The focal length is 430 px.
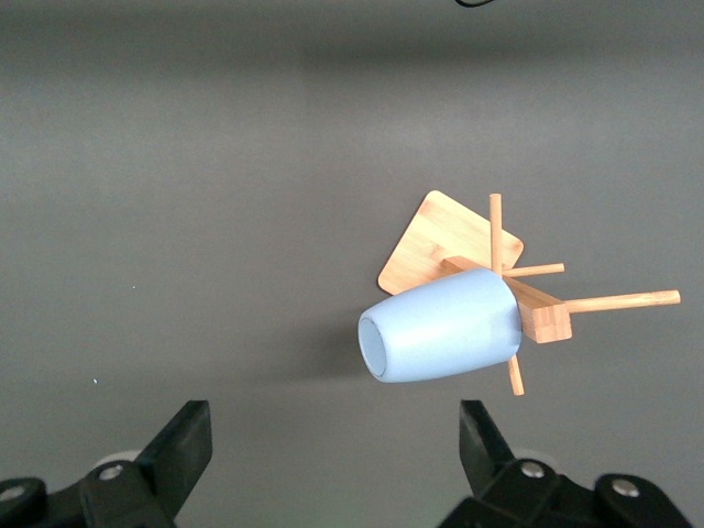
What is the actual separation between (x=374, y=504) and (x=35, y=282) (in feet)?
2.031

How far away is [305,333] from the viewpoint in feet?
2.086

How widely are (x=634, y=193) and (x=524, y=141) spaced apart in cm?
17.7

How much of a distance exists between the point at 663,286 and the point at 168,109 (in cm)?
76.4

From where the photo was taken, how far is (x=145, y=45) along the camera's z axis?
0.592m

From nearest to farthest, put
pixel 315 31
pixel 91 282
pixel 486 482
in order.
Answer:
pixel 486 482
pixel 315 31
pixel 91 282

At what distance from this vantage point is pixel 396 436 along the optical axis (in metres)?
0.652

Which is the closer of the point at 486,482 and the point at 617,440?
the point at 486,482

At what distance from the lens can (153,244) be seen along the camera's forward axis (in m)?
0.623

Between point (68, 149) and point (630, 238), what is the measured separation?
82.5 cm

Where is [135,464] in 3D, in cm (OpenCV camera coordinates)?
(-5.9, 5.4, 11.4)

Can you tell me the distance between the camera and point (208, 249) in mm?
623

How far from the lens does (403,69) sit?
1.941 ft

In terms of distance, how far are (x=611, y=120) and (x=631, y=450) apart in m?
0.498

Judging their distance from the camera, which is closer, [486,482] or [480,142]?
[486,482]

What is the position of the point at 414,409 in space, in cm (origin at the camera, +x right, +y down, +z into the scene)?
(8.9, 21.9, 64.7)

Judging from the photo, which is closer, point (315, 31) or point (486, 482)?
point (486, 482)

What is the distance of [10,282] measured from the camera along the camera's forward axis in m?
0.632

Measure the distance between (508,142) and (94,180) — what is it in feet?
1.968

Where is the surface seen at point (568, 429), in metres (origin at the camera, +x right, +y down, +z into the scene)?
(0.326, 0.252, 0.648)

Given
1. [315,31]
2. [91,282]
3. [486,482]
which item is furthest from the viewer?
[91,282]

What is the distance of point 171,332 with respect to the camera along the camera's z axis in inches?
25.12

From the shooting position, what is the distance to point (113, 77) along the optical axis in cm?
59.7
